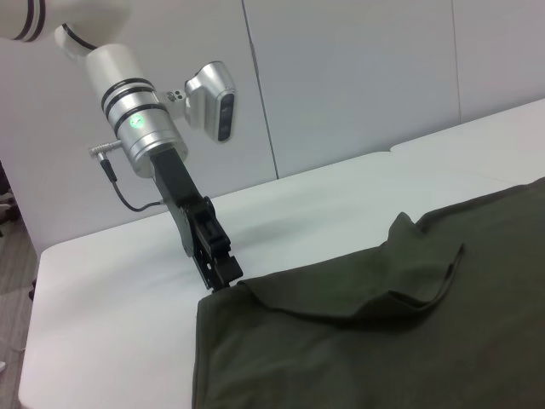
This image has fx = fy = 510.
is point [439, 178] behind point [397, 121] depth-wise
Answer: No
checking depth order, point [140, 113] or point [497, 355] nearer the camera?
Answer: Point [497, 355] is closer to the camera.
Is it more than 63 cm from the camera to point [255, 152]?
Answer: Yes
What is the distance between the camera and point [441, 265], in centimetres?
Answer: Close to 47.8 cm.
Please report the distance between the lens and point [365, 240]. [centimetres]
Answer: 58.1 cm.
How far does point [140, 113] sit from point [441, 265], in centimetres?
Answer: I'd say 32.4 cm.
Using depth, how far is point [397, 121] from point [497, 355], in centimetres?
Answer: I get 65.2 cm.
How far would I have to move to get from point [439, 178] to point [255, 152] in a straight line, in centimetres?
Answer: Best guess: 30.4 cm.
